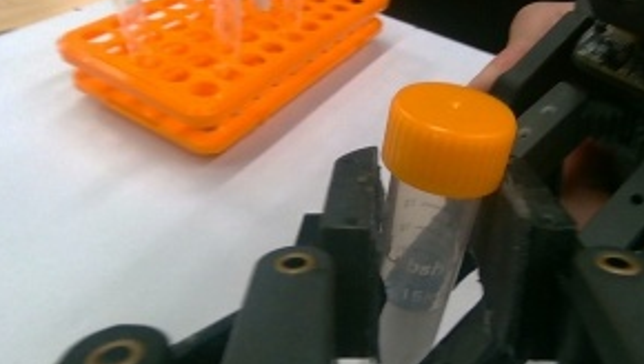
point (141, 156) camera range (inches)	12.7
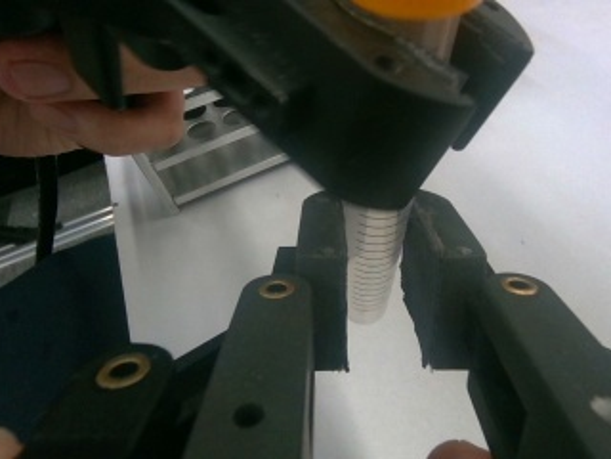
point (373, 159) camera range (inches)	2.5
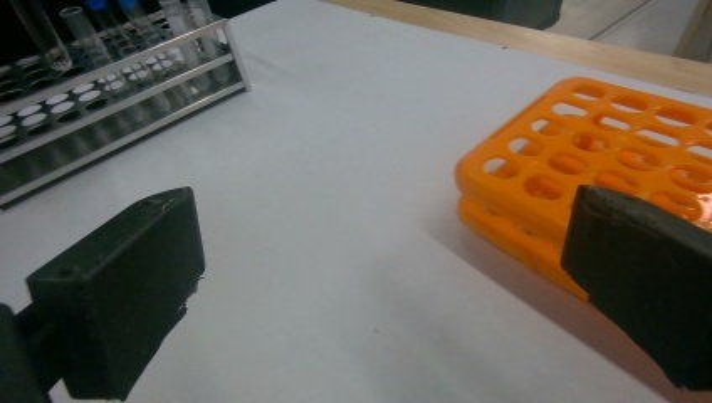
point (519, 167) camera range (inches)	7.2
